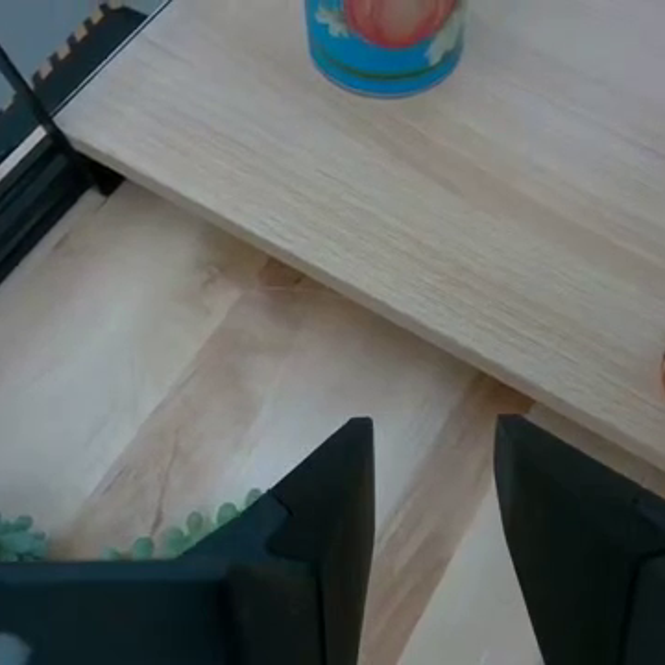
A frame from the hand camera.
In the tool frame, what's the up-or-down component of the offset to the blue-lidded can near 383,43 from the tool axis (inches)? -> Up 3.3 inches.
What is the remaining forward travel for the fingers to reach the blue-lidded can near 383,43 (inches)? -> 6.0 inches.
